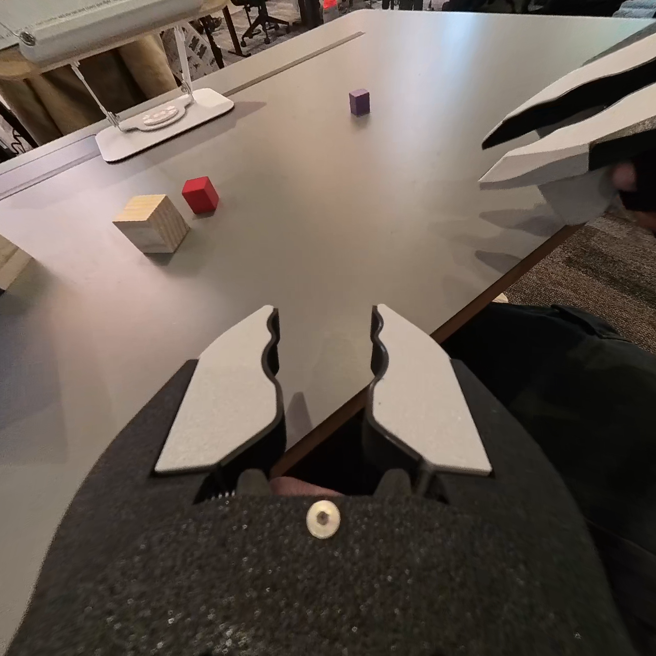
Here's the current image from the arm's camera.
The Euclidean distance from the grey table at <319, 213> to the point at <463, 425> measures 0.244 m.
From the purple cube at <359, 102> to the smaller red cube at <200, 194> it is 0.242 m.
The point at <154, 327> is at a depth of 0.223 m.
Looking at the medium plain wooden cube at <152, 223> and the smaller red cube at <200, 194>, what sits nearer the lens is the medium plain wooden cube.
